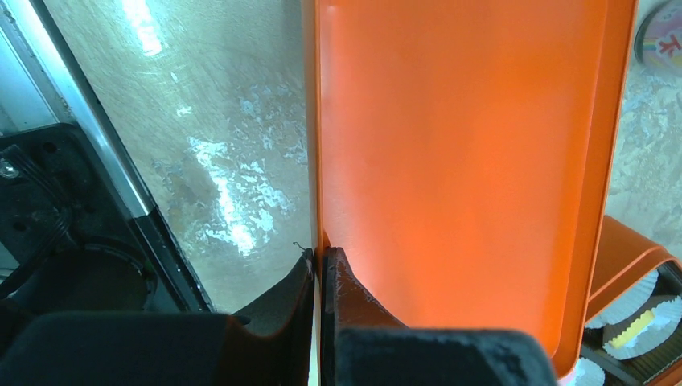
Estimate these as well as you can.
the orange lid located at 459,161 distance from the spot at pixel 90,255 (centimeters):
22.3
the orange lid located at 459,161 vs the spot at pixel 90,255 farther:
spot at pixel 90,255
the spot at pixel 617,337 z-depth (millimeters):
350
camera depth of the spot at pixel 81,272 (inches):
7.7
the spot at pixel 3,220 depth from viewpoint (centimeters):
20.0
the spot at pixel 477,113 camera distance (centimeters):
17.4
